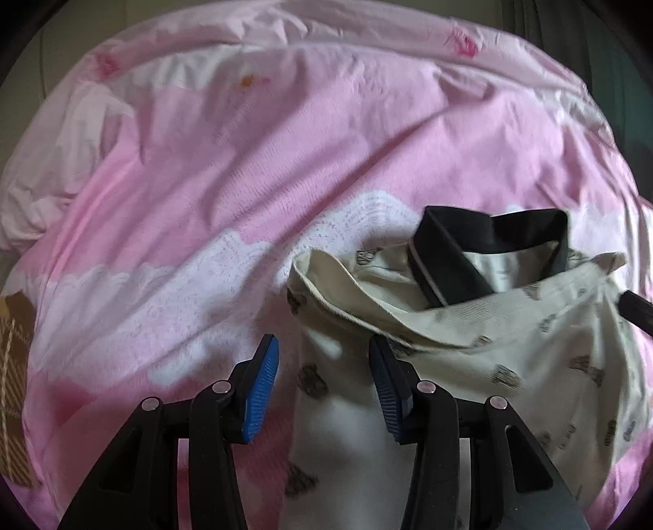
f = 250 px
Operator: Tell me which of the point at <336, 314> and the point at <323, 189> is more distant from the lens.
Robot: The point at <323, 189> is the farther one.
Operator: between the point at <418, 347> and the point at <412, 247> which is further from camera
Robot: The more distant is the point at <412, 247>.
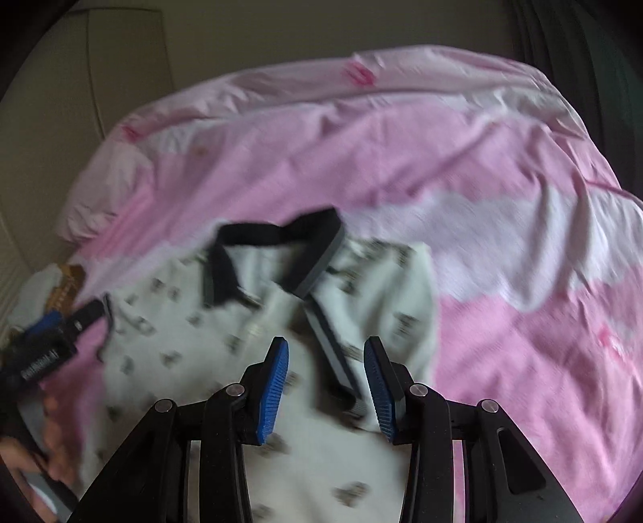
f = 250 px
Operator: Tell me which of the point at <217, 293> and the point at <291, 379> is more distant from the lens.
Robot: The point at <217, 293> is the farther one.
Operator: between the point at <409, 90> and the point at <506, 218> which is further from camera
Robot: The more distant is the point at <409, 90>.
